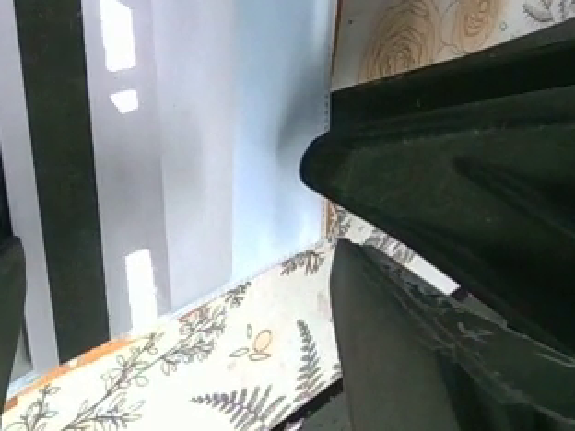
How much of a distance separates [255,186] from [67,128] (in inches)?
2.32

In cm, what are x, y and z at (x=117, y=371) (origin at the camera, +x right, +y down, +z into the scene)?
(-4.2, 3.8, 19.3)

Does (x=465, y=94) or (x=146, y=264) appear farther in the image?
(x=465, y=94)

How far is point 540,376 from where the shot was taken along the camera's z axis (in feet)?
0.290

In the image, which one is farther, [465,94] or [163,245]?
[465,94]

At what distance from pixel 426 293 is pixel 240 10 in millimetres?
78

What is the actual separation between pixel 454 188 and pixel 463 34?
96 mm

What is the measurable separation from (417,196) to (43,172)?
0.084 meters

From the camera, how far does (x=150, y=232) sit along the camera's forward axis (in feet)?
0.555

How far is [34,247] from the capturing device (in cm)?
14.7

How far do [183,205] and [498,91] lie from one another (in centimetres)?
8.0

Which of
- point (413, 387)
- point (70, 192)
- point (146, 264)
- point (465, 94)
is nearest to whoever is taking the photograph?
point (413, 387)

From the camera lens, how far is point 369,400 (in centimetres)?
12.6

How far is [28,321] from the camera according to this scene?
153 millimetres

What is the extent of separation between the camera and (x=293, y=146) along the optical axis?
195 mm

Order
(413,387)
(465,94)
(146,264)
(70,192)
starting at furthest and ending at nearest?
(465,94) → (146,264) → (70,192) → (413,387)

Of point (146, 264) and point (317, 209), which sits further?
point (317, 209)

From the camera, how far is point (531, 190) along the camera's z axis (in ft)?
0.582

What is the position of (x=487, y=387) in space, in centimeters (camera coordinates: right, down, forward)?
(2.0, 1.7, 8.4)

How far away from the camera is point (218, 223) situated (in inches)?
7.30

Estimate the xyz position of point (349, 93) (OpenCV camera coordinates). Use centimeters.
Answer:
(1.5, -3.1, 19.9)

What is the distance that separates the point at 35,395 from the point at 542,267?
0.387 feet

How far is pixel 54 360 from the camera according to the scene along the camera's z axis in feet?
0.533
